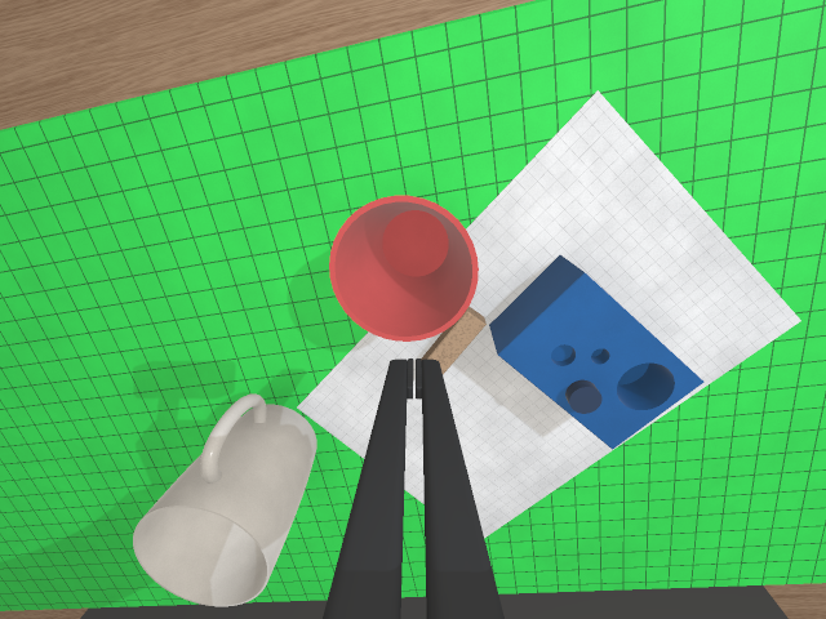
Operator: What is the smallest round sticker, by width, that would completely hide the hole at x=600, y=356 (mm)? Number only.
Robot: 11
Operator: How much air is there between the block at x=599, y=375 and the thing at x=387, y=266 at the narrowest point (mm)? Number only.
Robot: 50
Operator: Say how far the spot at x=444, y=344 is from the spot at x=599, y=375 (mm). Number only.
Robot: 105
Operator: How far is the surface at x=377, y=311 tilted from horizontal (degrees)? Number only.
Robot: 82
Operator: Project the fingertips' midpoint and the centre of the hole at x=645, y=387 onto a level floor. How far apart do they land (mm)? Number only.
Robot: 155
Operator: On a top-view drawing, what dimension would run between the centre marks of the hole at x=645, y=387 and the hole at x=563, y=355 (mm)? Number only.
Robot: 58
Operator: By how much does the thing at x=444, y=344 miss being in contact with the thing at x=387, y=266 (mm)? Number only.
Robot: 30
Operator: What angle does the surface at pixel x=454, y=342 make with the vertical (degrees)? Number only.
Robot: 90
